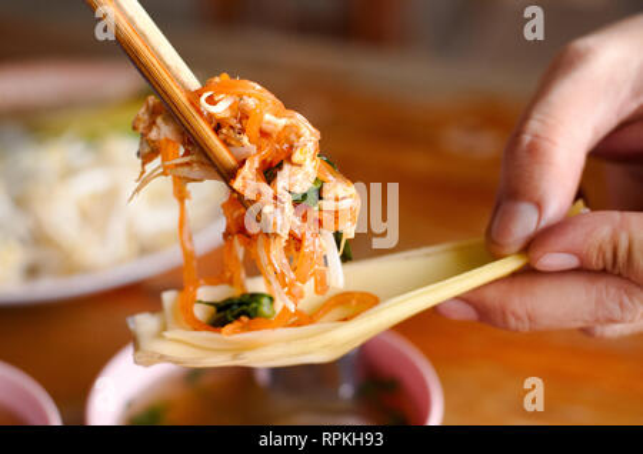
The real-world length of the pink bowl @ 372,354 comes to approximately 11 cm.
